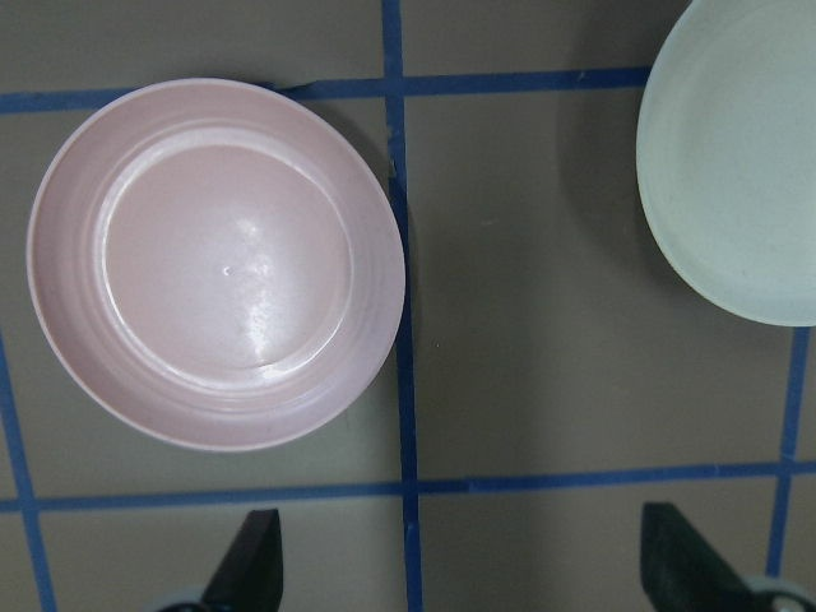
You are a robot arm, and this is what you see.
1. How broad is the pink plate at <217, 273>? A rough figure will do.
21 cm
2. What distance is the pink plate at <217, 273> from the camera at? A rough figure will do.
34 cm
